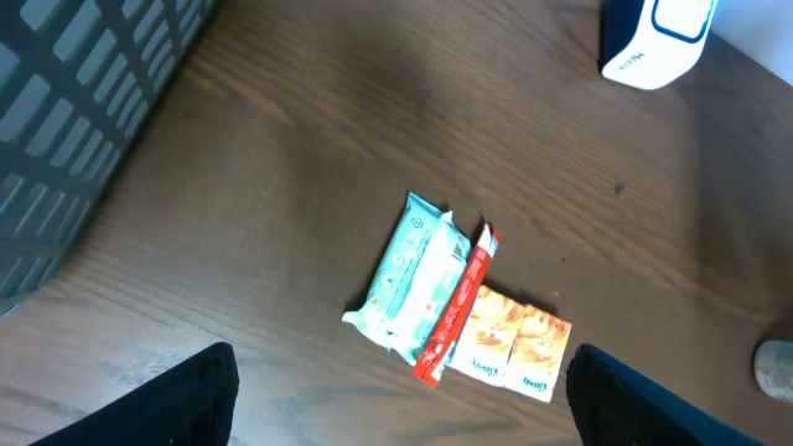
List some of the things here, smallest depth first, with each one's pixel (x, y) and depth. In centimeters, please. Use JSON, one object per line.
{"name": "gray plastic basket", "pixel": [79, 79], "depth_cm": 16.7}
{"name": "red stick packet", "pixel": [429, 367], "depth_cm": 32.2}
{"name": "light blue tissue packet", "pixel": [424, 260], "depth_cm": 33.8}
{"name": "white and black device", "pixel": [647, 45], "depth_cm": 40.4}

